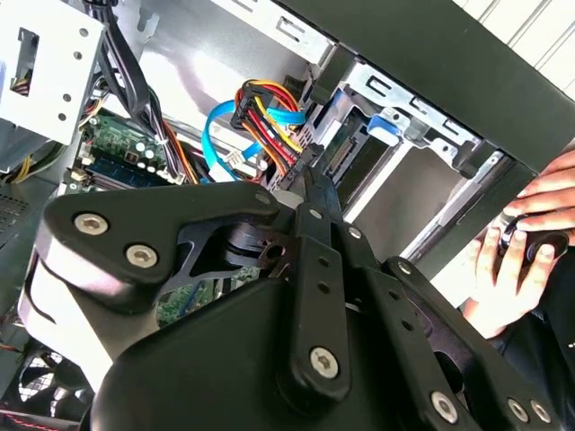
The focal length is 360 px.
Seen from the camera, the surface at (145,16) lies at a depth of 0.232 m.
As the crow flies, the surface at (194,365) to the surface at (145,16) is 0.244 m.
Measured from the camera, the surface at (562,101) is 0.167 m away.
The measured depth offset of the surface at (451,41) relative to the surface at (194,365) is 0.089 m.
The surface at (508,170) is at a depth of 0.186 m.
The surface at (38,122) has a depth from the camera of 0.162 m.
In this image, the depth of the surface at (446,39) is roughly 0.148 m.
